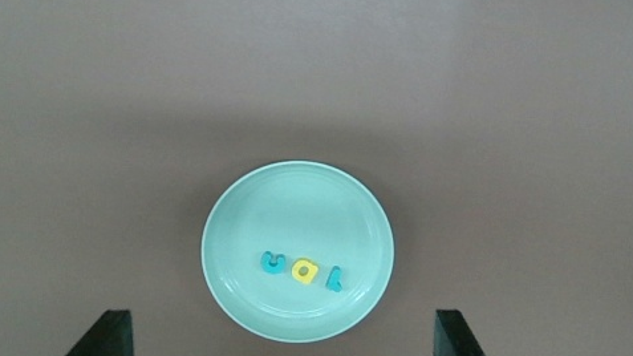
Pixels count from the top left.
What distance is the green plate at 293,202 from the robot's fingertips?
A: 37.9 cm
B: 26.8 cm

A

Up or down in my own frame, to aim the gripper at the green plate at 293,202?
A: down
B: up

A

